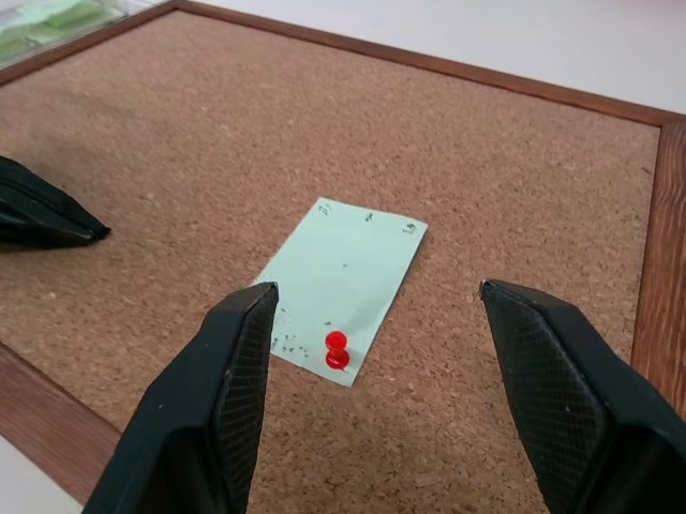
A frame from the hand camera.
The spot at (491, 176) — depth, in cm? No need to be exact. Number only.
20
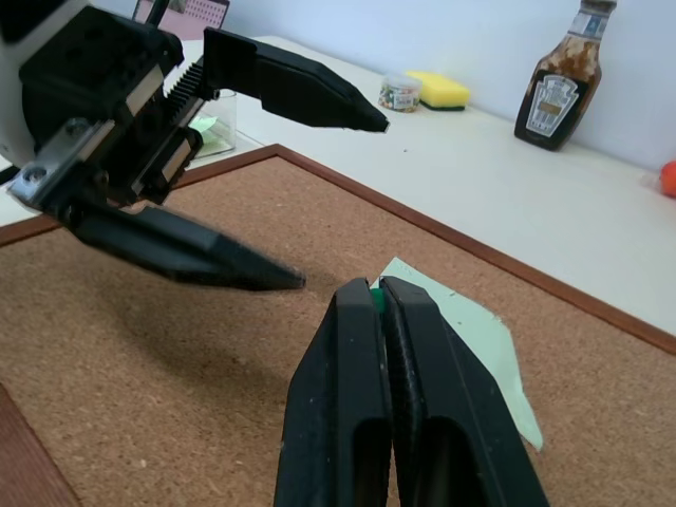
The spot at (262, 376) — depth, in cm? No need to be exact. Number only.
19
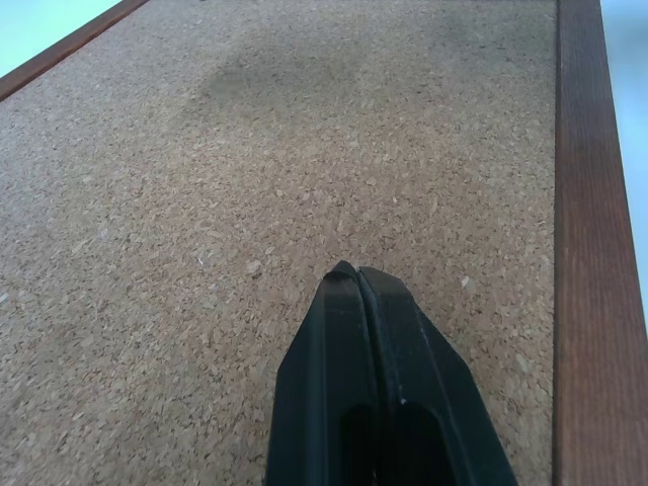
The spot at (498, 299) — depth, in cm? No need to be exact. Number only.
10
